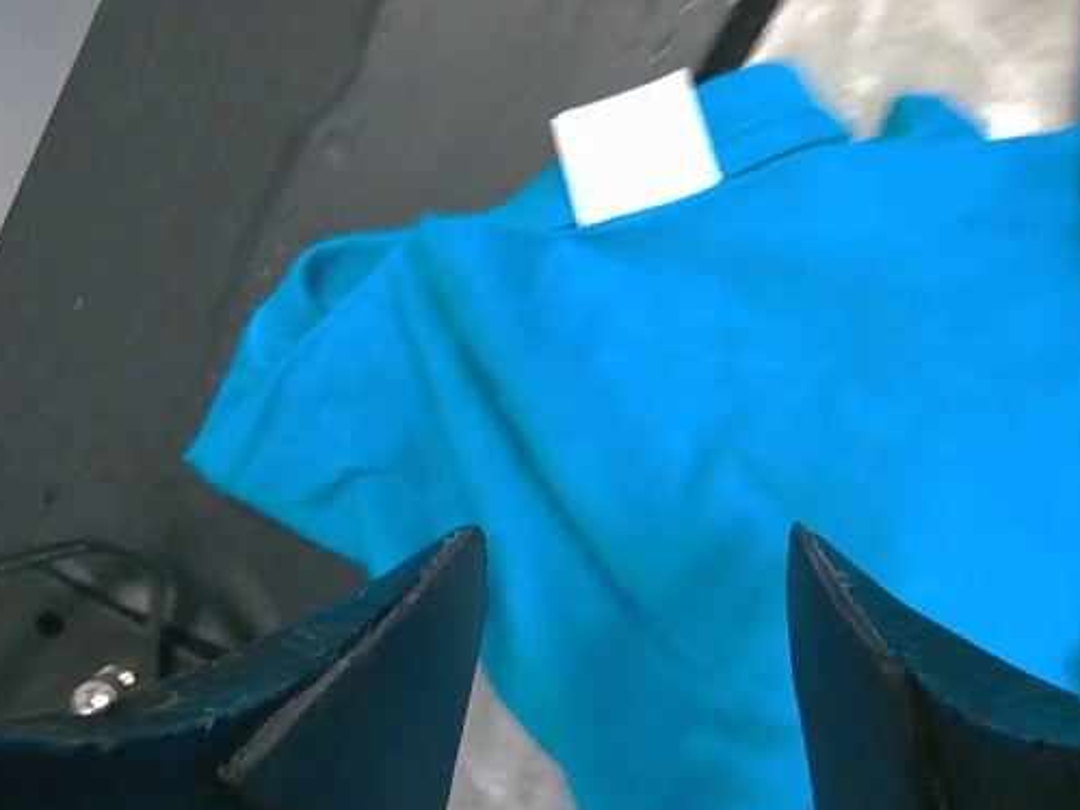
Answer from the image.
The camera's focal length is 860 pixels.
4 cm of clearance, enough for the small white label? Answer yes or no.
=> Yes
Please give distance of the small white label at (637, 154) from the cloth at (1026, 367). Report lengths in cm. Just the number.
=> 8.5
